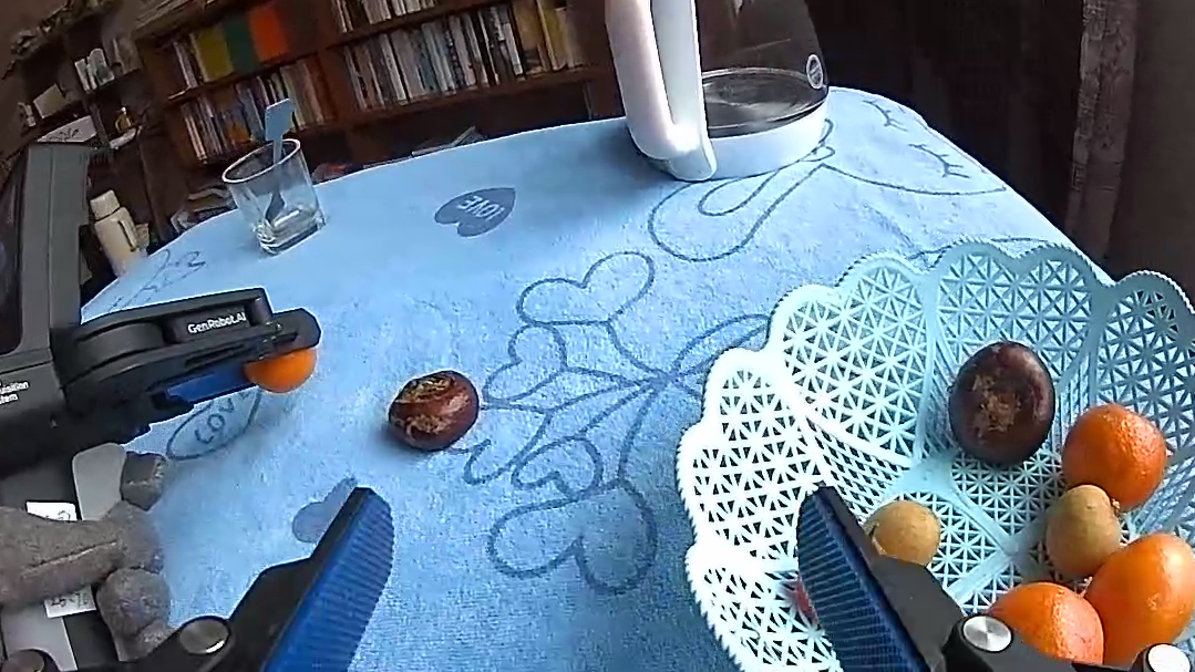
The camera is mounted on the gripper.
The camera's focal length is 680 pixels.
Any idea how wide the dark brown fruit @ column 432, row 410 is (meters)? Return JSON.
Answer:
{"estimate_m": 0.040}
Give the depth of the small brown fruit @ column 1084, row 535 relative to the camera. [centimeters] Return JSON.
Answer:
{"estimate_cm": 15.3}
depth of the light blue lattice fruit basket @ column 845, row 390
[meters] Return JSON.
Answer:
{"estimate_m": 0.233}
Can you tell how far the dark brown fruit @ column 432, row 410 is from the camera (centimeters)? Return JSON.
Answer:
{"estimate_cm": 28.2}
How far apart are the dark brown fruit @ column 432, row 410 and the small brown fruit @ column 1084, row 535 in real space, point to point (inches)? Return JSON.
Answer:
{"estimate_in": 9.8}
